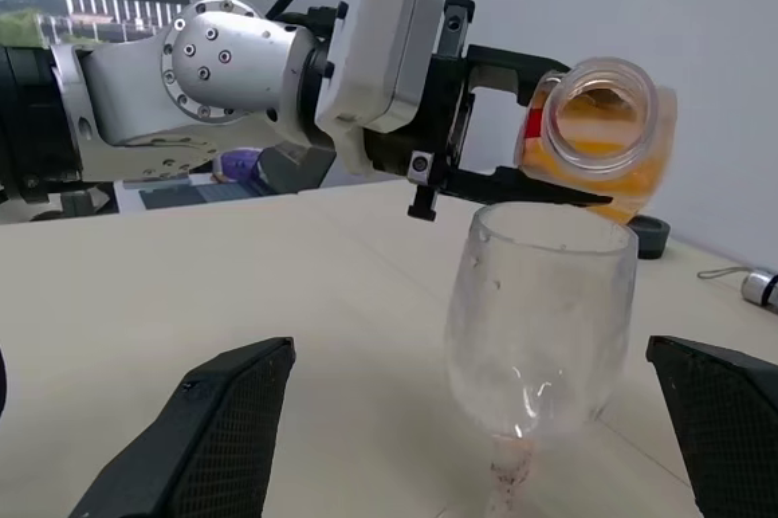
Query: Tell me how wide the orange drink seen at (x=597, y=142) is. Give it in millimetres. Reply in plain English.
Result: From the image, the width of the orange drink seen at (x=597, y=142) is estimated at 59 mm.
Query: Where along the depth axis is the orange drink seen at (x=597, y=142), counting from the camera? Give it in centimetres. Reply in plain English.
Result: The orange drink seen at (x=597, y=142) lies at roughly 20 cm from the camera.
